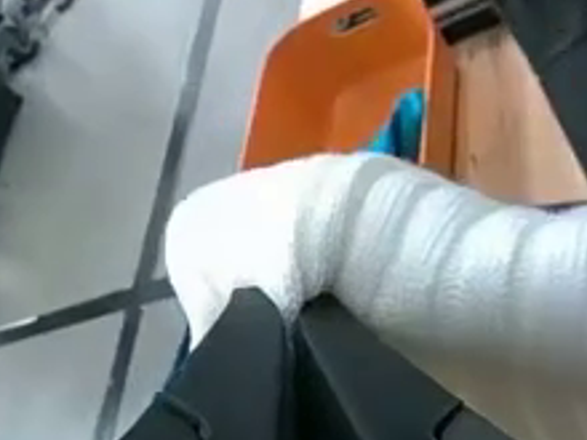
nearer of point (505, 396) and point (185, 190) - point (505, 396)
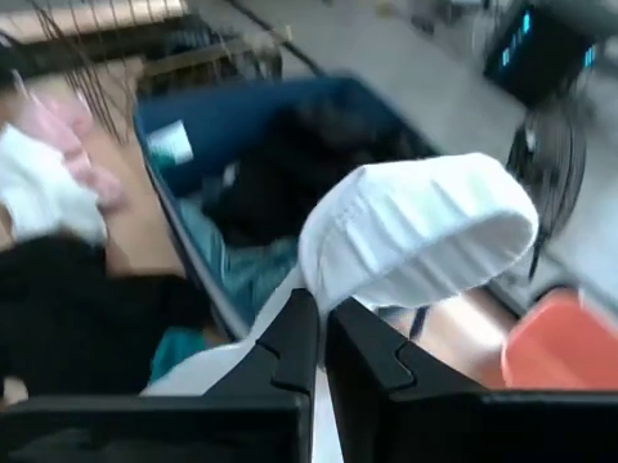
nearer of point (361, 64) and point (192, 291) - point (192, 291)
